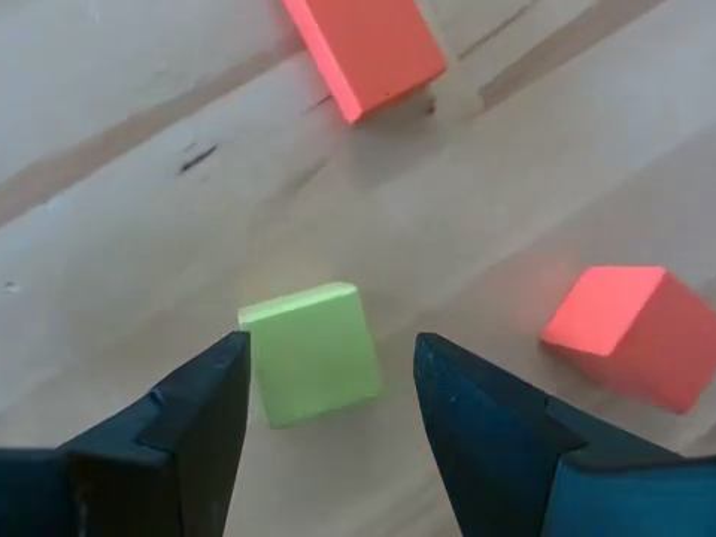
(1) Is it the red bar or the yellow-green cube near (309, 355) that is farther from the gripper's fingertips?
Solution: red bar
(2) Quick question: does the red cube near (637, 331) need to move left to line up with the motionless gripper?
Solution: yes
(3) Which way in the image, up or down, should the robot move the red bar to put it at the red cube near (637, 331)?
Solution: down
